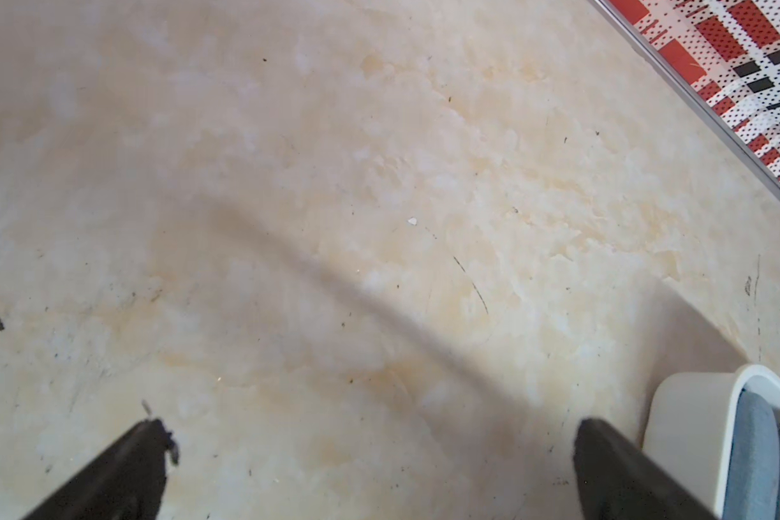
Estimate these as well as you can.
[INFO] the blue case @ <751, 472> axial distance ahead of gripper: 12.2 centimetres
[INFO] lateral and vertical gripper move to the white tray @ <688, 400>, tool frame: 25.4 centimetres right, then 19.3 centimetres down
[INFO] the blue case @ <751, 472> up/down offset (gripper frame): 20.3 centimetres down
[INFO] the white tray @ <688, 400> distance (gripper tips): 36.2 centimetres
